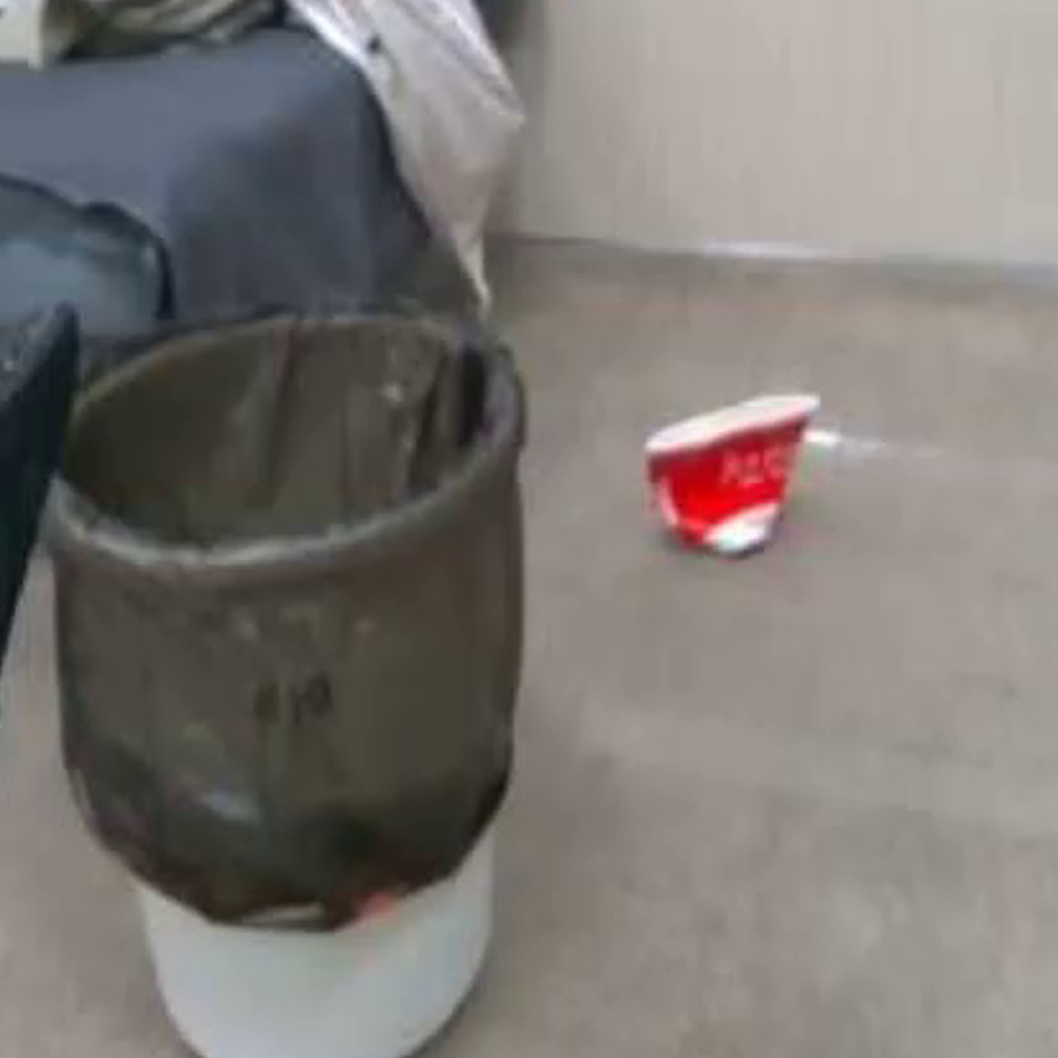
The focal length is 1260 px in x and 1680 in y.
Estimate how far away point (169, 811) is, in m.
0.57
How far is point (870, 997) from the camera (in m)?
0.66
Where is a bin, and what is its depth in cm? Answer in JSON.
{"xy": [295, 673], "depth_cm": 55.1}
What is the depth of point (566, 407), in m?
1.26
